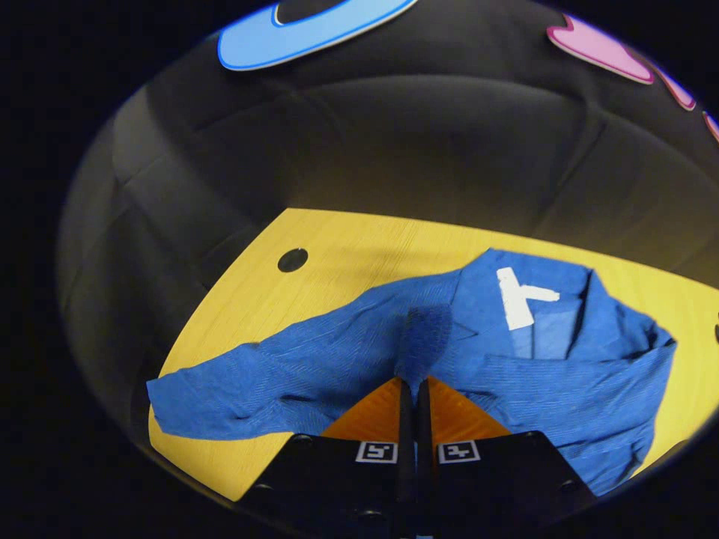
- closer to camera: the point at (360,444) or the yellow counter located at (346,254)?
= point at (360,444)
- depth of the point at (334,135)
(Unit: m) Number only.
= 0.290
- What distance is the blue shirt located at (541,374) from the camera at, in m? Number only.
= 0.161
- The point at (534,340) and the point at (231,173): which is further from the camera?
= point at (231,173)
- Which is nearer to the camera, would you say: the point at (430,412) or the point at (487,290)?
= point at (430,412)
